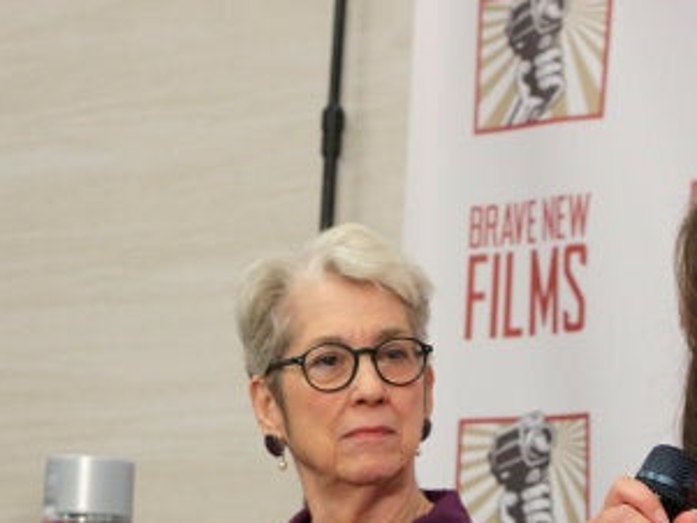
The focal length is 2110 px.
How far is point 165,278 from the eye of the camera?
13.8 ft

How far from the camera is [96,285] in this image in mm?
4297

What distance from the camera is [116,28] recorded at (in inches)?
172

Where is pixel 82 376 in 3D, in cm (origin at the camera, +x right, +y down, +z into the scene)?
(-54, 23, 428)

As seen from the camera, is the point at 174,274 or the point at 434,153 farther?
the point at 174,274

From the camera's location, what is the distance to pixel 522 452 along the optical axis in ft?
11.0

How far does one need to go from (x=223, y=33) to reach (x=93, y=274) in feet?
1.84

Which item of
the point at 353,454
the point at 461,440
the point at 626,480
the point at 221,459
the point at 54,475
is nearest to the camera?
the point at 54,475

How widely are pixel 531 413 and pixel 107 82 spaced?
4.63 ft

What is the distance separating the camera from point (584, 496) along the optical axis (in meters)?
3.31

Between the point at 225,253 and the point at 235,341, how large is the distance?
18cm

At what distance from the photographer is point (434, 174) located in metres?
3.54

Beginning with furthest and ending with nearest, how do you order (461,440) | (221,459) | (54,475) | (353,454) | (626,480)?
(221,459) > (461,440) > (353,454) > (626,480) > (54,475)

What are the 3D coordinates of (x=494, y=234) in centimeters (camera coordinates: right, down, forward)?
(24, -4, 346)

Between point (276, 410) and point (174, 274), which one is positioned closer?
point (276, 410)

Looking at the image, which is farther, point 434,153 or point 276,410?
point 434,153

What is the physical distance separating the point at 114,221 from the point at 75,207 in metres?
0.12

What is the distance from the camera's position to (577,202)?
3385 millimetres

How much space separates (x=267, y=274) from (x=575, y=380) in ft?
2.01

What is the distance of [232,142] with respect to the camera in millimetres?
4150

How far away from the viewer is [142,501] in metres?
4.12

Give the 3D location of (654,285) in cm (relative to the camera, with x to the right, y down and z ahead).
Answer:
(48, 4, 330)

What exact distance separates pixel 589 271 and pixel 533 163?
0.22m
